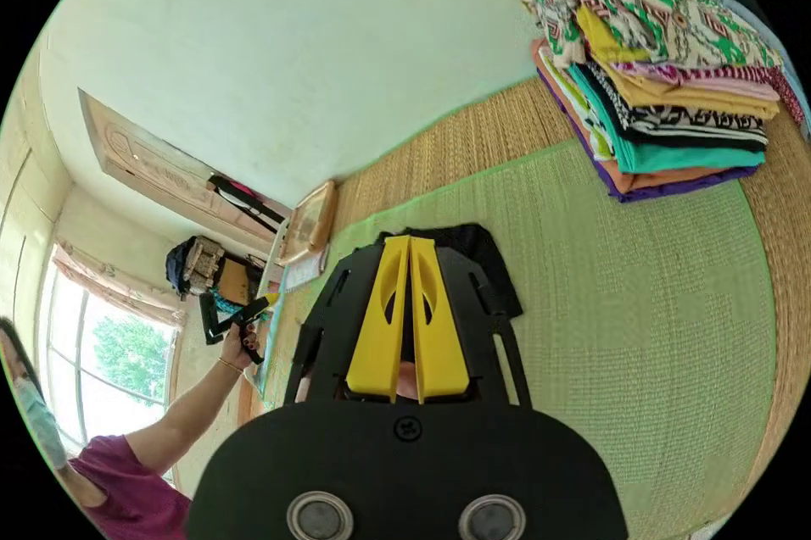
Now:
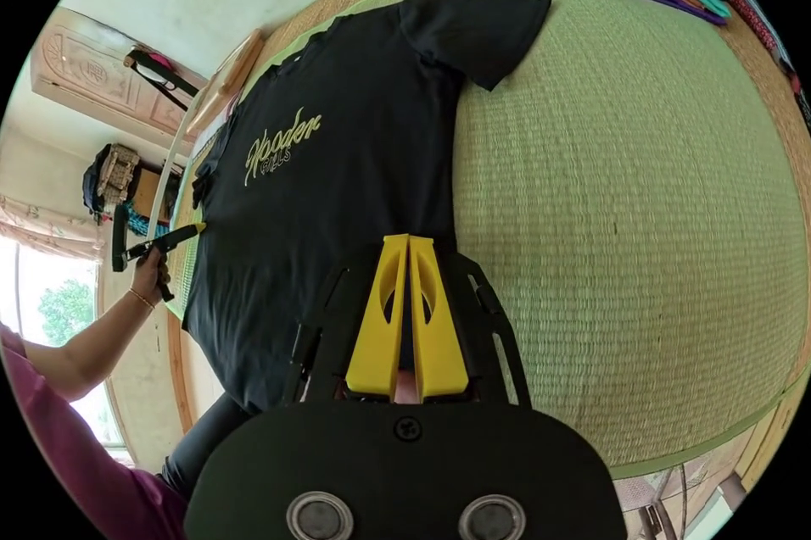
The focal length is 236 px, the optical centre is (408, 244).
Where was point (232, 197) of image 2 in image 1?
hidden
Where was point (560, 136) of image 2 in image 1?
[554, 403]
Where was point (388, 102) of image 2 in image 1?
hidden
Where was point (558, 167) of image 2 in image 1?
hidden
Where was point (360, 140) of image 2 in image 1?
hidden
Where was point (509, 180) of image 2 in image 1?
hidden
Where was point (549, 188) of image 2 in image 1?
hidden
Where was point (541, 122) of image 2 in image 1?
[546, 393]
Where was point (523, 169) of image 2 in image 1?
hidden
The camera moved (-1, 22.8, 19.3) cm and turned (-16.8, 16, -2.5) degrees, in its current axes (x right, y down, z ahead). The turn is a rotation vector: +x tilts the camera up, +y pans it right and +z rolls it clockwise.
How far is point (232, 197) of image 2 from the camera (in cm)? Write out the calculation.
Match in image 1: hidden, so can't triangulate
Estimated depth ~ 37.4 cm
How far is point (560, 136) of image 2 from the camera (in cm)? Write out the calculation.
Match in image 1: (554, 403)
Lens distortion: too large to triangulate
Estimated depth ~ 15.6 cm
